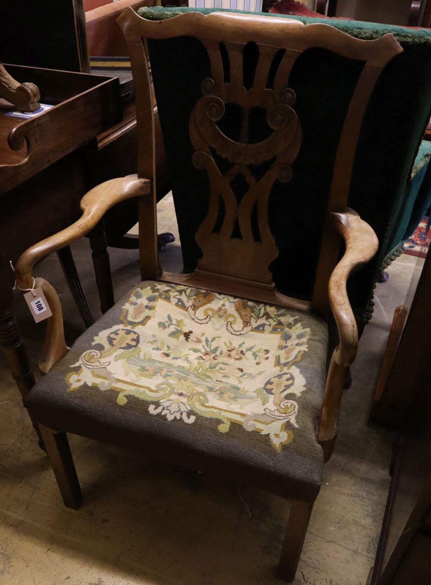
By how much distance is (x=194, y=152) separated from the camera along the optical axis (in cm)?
113

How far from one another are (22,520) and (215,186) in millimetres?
921

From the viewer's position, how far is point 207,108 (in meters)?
1.02

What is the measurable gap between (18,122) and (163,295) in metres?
0.57

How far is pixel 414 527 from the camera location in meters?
0.79

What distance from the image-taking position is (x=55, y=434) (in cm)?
101

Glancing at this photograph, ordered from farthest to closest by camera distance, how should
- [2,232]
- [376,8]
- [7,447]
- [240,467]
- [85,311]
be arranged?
[376,8]
[85,311]
[7,447]
[2,232]
[240,467]

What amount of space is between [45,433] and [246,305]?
0.52m

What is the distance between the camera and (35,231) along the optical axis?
1.14 m

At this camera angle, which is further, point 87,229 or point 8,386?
point 8,386

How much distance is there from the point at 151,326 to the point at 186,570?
21.7 inches

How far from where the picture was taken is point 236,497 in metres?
1.22

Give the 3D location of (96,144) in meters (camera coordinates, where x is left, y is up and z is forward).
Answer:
(0.32, 0.39, 1.28)

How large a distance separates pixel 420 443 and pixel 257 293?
18.7 inches

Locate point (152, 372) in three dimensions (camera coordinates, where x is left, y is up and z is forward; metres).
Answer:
(0.12, -0.16, 0.96)

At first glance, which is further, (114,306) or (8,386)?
(8,386)

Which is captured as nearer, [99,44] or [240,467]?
[240,467]

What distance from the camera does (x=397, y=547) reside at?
85cm

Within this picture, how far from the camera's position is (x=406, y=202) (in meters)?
1.42

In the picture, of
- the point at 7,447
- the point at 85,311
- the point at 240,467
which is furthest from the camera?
the point at 85,311

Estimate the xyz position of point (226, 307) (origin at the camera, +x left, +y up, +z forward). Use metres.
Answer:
(-0.03, -0.03, 1.14)

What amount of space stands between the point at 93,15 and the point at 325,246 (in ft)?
4.96

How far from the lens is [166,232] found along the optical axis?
232 cm
